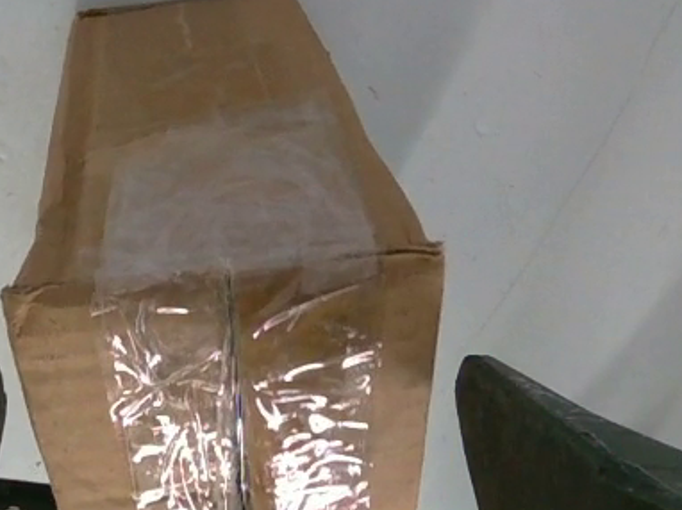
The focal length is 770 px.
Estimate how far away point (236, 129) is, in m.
0.181
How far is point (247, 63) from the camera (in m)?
0.214
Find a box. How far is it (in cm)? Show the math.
Pixel: (222, 298)
Opposite edges: (13, 348), (434, 348)
Size in pixels = 434 - 13 = 421 px
Real size ≈ 8.0 cm
Distance = focal length * real size / size in pixels = 770 * 8.0 / 421 = 14.6 cm
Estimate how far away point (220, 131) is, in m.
0.180
